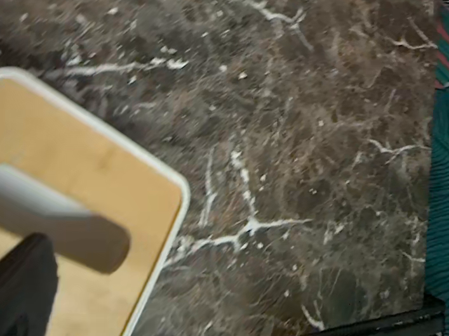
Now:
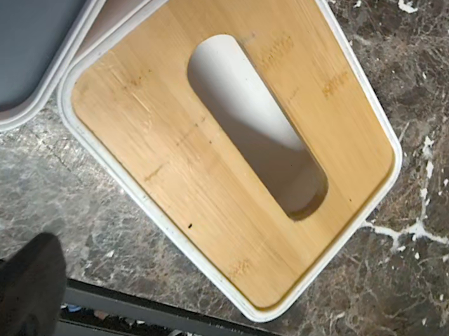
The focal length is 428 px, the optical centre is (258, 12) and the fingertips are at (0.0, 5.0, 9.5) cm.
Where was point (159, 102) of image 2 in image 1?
out of view
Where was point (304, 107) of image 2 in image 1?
[85, 186]
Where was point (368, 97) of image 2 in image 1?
[138, 156]
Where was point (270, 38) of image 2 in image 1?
[35, 151]
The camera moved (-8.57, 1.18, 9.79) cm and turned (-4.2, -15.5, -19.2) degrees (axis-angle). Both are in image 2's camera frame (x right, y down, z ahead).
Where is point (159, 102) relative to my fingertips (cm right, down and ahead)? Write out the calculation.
Same point in image 1: out of view, so can't triangulate
Estimated depth ~ 18.4 cm
Right of the camera ~ -4.2 cm
Down from the camera ~ 3.6 cm
Offset = (right, down, depth) - fingertips = (-4.2, 3.6, 18.4) - (0.0, 5.0, 9.5) = (-4.2, -1.4, 8.9) cm
Between the fingers? no
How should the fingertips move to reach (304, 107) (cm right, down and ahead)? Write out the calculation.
Same point in image 1: (85, 186)
Lens distortion: small
Corrected for the turn = (85, 186) rotated by (4.2, 15.5, 19.2) degrees = (173, 97)
Shift in x = 173 - 304 = -131 px
Pixels from centre = 173 - 258 = -85 px
Depth = (focal length * move right - pixels from centre * move ahead) / shift = (428 * (-8.57) - (-85) * 9.79) / (-131) = (-3667.96 - (-832.15)) / (-131) = -2835.81 / (-131) = 21.6 cm
Right of the camera ~ 2.3 cm
Down from the camera ~ 4.5 cm
Offset = (right, down, depth) - fingertips = (2.3, 4.5, 21.6) - (0.0, 5.0, 9.5) = (2.3, -0.5, 12.1) cm
Between the fingers? no
